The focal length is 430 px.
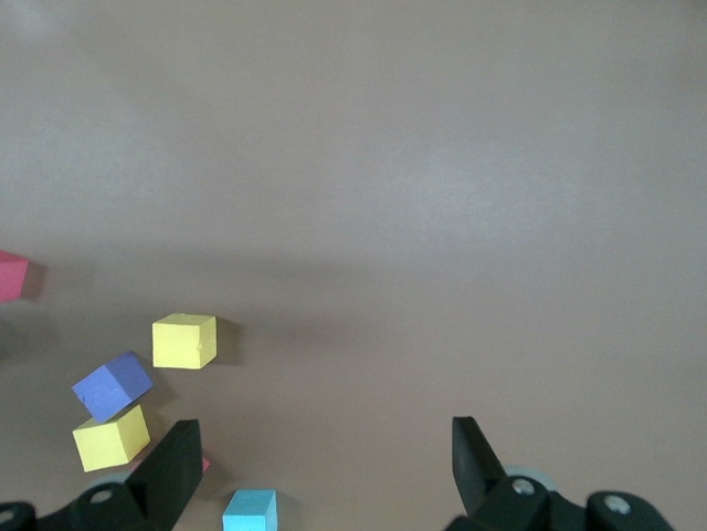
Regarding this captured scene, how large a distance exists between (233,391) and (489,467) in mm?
556

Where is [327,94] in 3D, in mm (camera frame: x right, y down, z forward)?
(-38, -228, 564)

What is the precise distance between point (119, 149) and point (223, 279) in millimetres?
229

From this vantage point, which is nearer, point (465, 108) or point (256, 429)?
point (465, 108)

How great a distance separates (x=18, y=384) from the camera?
0.631 meters

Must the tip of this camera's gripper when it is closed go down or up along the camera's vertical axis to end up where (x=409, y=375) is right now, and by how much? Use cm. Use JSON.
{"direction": "down", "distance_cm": 9.1}

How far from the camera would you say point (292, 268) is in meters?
0.590

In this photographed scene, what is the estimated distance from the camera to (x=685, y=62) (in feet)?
1.750

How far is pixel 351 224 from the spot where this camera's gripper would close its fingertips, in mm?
432

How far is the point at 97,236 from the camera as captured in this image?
0.602 meters

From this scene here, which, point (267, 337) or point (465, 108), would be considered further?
point (267, 337)

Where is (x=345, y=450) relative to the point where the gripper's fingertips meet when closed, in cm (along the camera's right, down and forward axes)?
(-0.4, 20.3, 44.8)

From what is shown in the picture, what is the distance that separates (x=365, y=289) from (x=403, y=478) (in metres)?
0.280

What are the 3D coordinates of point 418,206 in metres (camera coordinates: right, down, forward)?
(0.083, -0.081, 0.571)

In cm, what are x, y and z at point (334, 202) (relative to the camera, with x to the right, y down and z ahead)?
(-2.9, -8.7, 57.8)

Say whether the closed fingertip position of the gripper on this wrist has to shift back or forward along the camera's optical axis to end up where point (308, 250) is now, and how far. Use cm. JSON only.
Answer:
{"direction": "forward", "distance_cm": 42.2}

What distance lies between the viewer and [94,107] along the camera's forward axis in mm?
585

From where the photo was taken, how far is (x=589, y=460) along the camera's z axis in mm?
591

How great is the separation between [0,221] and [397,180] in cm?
56.8

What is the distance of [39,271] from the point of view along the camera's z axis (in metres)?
0.612

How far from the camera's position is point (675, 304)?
563 millimetres

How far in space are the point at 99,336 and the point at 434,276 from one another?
48.8 centimetres

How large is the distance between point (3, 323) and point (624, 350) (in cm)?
88.3

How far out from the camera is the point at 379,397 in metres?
0.601
